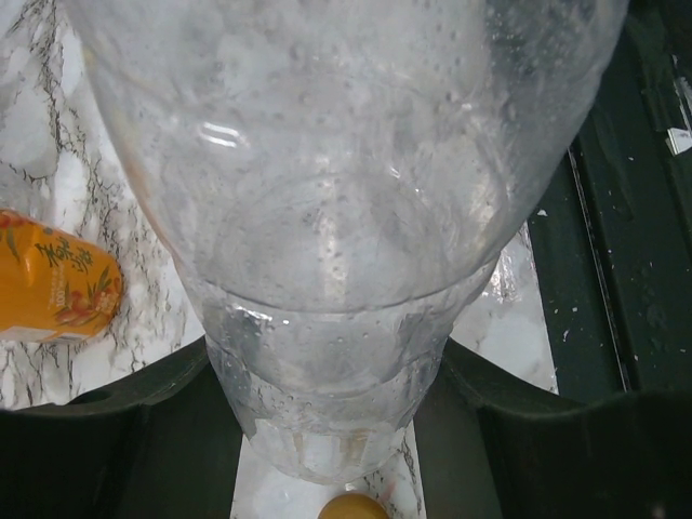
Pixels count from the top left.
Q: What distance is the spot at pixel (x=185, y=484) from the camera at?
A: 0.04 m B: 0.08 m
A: B: 0.08 m
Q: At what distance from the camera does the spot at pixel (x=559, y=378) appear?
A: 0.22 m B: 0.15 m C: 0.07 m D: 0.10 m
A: A: 0.22 m
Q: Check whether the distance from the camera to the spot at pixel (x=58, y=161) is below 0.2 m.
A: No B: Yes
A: A: No
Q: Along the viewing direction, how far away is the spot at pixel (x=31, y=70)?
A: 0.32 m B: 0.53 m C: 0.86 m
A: A: 0.32 m
